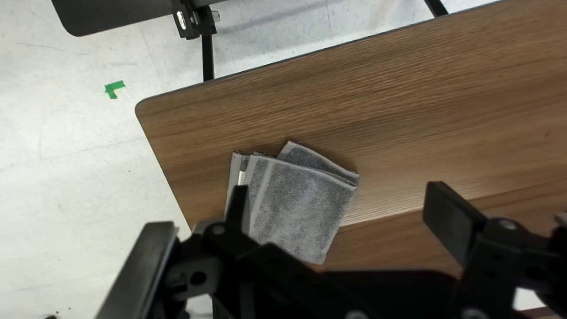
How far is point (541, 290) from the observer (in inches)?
4.49

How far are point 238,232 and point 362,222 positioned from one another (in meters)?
0.462

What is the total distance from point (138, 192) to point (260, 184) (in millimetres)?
986

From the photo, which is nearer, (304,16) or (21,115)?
(304,16)

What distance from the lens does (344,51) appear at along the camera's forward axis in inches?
16.87

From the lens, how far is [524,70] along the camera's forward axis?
433mm

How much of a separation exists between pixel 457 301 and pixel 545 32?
488 millimetres

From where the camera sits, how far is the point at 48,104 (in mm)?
1165

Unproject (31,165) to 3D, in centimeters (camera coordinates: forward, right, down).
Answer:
(126.5, -98.4, 1.9)

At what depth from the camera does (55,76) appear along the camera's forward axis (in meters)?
1.122

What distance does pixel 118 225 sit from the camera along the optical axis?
54.46 inches

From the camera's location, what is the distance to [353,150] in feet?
1.598

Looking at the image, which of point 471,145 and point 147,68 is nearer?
point 471,145

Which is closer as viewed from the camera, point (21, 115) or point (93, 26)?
point (93, 26)

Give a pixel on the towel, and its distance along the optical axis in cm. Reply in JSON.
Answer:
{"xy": [301, 203], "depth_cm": 51.5}

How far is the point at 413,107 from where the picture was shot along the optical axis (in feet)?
1.504

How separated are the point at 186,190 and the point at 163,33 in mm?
756

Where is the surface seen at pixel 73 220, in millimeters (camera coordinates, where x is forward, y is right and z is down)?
(1372, -889, 254)
